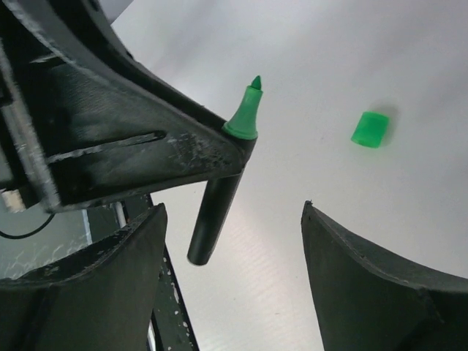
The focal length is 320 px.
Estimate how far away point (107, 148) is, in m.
0.133
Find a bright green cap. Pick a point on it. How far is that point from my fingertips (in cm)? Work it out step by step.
Where the fingertips would meet: pixel (233, 211), depth ≈ 14.9 cm
Bright green cap: pixel (371, 128), depth ≈ 29.4 cm
Forward = object depth - fingertip depth = 29.4 - 14.9 = 14.5 cm
Right of the fingertips ≈ 12.7 cm
Down from the fingertips ≈ -6.1 cm
Distance = √(forward² + right² + down²) = √(14.5² + 12.7² + (-6.1)²) = 20.2 cm
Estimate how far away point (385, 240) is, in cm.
27.1
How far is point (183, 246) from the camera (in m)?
0.384
